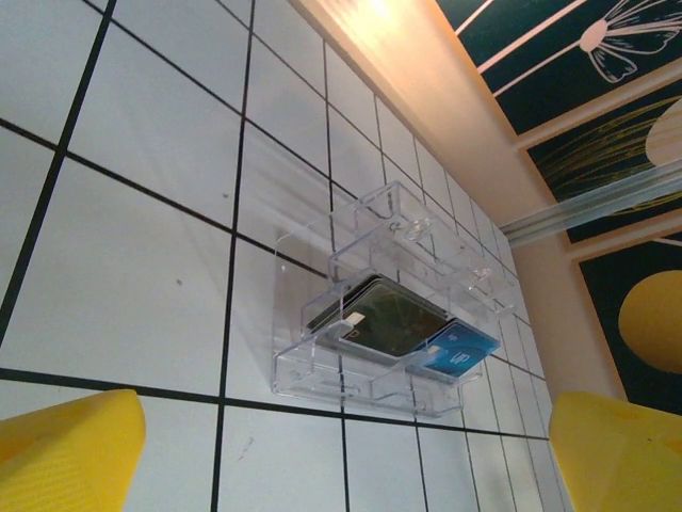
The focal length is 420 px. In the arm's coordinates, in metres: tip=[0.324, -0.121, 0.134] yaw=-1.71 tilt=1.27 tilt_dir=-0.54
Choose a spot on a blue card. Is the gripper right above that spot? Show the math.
Blue card: at (458, 346)
Spot straight below the gripper: (82, 466)
Offset right in the image ≈ 0.220 m
Offset up in the image ≈ 0.107 m
Image right, in the arm's axes = (cos(yaw), sin(yaw)) = (cos(-1.71), sin(-1.71)) = (-0.139, -0.990)
Image up, in the arm's axes = (-sin(yaw), cos(yaw)) = (0.990, -0.139)
Move = offset right × image right + offset up × image up = 0.220 × (-0.139, -0.990) + 0.107 × (0.990, -0.139) = (0.075, -0.233) m
New position = tip + move = (0.324, -0.121) + (0.075, -0.233) = (0.399, -0.354) m
Length of the move = √(0.075² + (-0.233)²) = 0.245 m
Lined up (within 0.02 m)? 0.245 ≥ 0.02, so no
